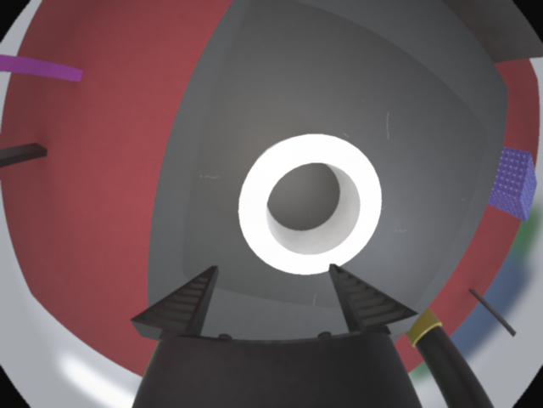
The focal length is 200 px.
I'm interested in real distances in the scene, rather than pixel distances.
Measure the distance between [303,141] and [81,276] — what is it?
261.0cm

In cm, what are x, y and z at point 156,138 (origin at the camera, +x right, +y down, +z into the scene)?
(-69.3, -39.7, 99.5)

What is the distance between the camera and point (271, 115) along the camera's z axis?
167 mm

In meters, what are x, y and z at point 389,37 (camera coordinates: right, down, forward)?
(0.136, -0.191, 0.138)

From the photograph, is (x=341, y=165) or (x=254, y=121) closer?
(x=341, y=165)

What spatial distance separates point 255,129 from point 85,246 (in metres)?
2.08

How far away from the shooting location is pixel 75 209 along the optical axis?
110.6 centimetres

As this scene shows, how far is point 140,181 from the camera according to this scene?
1070mm

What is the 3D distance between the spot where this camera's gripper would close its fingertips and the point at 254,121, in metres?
0.13

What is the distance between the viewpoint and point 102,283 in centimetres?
134.6

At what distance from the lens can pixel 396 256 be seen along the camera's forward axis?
0.22m

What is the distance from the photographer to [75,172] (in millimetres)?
1011

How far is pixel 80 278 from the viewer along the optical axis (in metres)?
1.34

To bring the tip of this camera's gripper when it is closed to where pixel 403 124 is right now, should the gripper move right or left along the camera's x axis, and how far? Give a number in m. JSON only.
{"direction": "right", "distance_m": 0.144}

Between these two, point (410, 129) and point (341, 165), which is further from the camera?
point (410, 129)

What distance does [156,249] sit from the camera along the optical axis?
208 mm

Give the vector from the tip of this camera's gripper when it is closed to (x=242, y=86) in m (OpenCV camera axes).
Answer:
(-0.028, -0.150, 0.039)

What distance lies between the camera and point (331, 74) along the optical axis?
15.5 centimetres

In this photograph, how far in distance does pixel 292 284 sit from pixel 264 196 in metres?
0.14

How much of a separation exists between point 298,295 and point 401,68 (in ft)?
1.00

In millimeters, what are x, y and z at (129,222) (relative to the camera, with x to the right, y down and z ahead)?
(-1027, 132, 1153)

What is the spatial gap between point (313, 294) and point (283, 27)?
1.012ft

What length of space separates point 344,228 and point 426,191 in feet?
0.46
